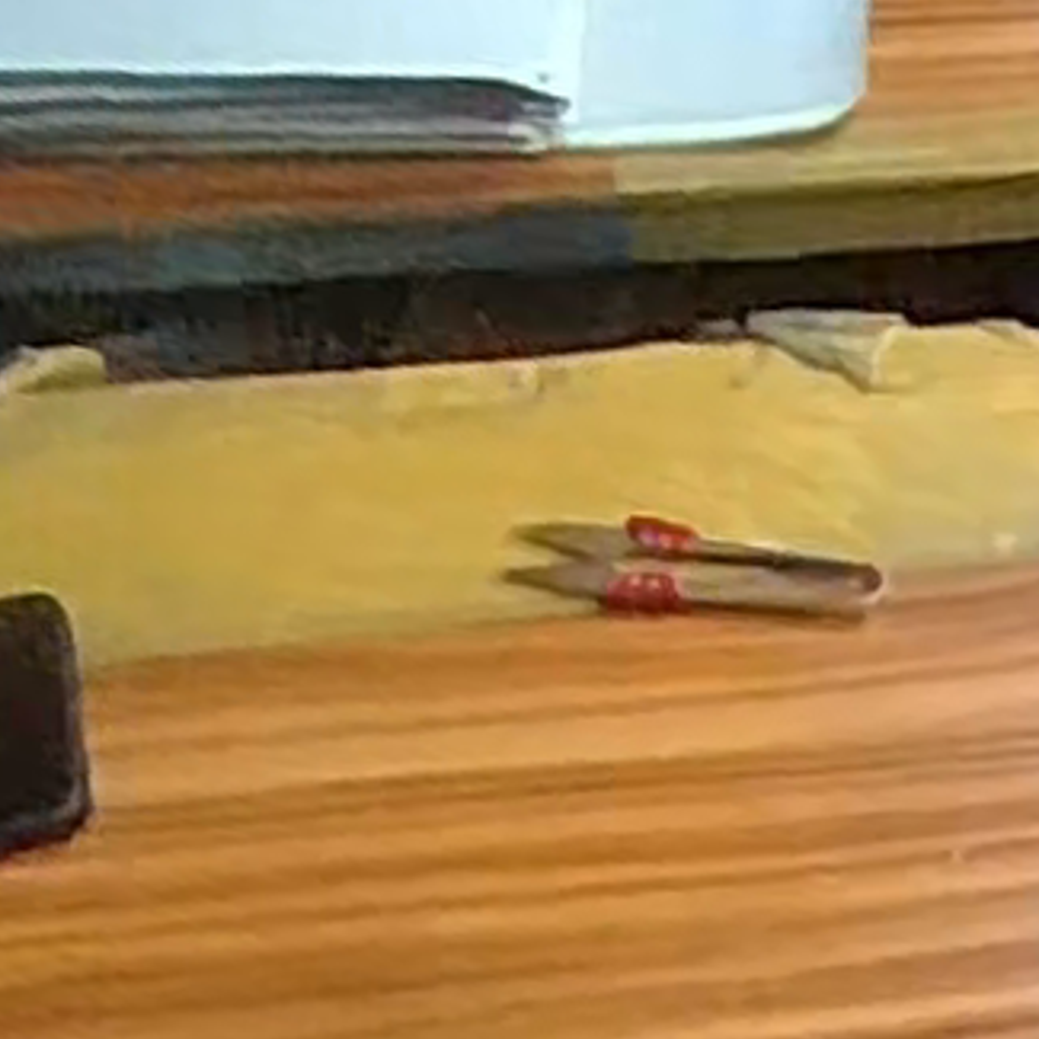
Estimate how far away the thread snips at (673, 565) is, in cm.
62.5
